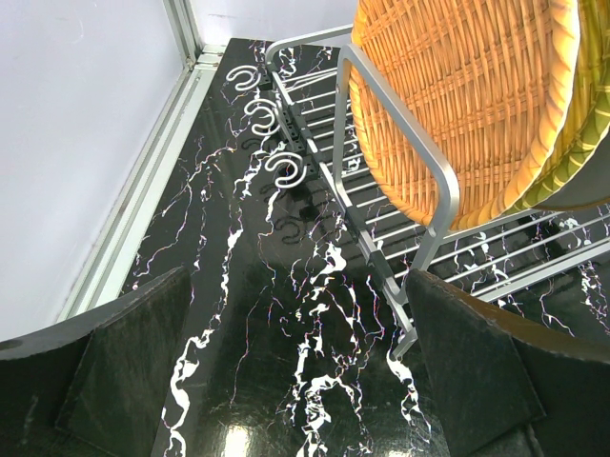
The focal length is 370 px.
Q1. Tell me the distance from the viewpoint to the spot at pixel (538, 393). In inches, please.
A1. 2.7 in.

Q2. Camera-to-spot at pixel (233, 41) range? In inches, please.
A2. 25.9 in.

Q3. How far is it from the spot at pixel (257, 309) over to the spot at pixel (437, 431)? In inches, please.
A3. 8.5 in.

